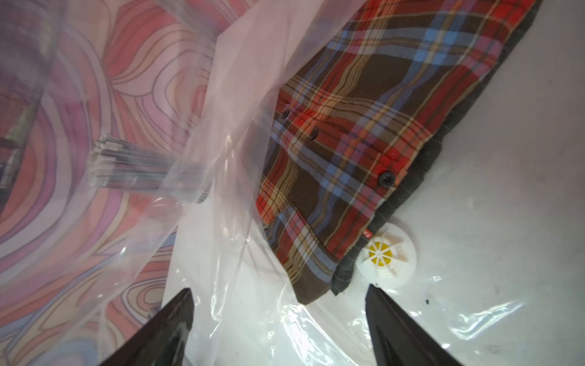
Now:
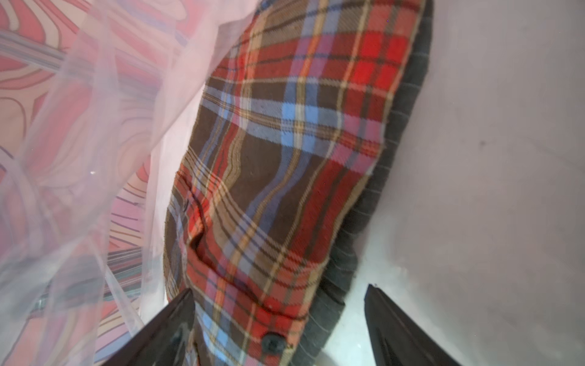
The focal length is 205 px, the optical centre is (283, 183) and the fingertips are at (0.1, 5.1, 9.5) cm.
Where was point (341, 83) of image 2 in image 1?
[485, 15]
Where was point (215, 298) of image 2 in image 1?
[344, 152]
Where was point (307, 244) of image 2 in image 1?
[429, 117]
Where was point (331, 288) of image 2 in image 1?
[421, 162]
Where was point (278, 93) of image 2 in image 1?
[424, 22]
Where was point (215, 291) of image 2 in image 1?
[346, 147]
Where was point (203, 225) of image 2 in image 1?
[316, 120]
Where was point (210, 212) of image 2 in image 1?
[322, 112]
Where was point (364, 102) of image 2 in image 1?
[498, 29]
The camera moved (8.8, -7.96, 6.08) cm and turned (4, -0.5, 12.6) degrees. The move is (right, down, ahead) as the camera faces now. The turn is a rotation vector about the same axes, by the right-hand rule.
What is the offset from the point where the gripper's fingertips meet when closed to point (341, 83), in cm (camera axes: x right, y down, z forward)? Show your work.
Match in image 1: (485, 15)
Lens distortion: small
Without the rotation = (485, 15) rotated by (-4, 0.5, -12.6) degrees = (439, -1)
Disparity in x = 439 - 341 = 98 px
Pixels from centre = 439 - 283 = 156 px
Depth = (focal length * move right - pixels from centre * move ahead) / disparity = (205 * 8.8 - 156 * 6.08) / 98 = (1804 - 948.48) / 98 = 855.52 / 98 = 8.7 cm
Right of the camera: about 2.4 cm
Down from the camera: about -3.9 cm
Offset = (right, down, depth) - fingertips = (2.4, -3.9, 8.7) - (0.1, 5.1, 9.5) = (2.3, -9.0, -0.8) cm
Would the fingertips close on that exact spot? no
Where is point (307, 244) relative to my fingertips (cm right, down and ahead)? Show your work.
Match in image 1: (429, 117)
Lens distortion: small, but non-square pixels can throw off triangulation
Depth: about 10.1 cm
Right of the camera: about 1.2 cm
Down from the camera: about 2.8 cm
Offset = (right, down, depth) - fingertips = (1.2, 2.8, 10.1) - (0.1, 5.1, 9.5) = (1.1, -2.3, 0.6) cm
Would the fingertips close on that exact spot? no
